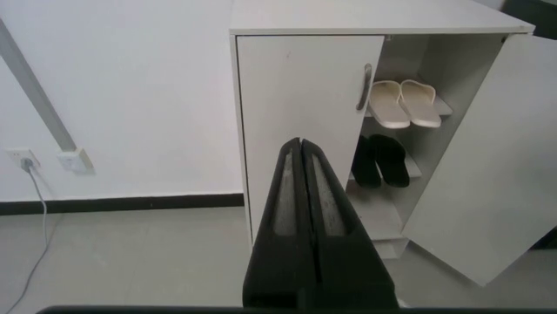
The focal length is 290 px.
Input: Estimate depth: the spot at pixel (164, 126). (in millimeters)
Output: 980mm.
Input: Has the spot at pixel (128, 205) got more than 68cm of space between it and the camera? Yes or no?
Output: Yes.
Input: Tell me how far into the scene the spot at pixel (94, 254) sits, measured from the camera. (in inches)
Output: 43.1in.
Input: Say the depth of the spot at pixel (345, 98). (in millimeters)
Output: 603mm.
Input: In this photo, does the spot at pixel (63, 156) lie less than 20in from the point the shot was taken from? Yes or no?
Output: No.
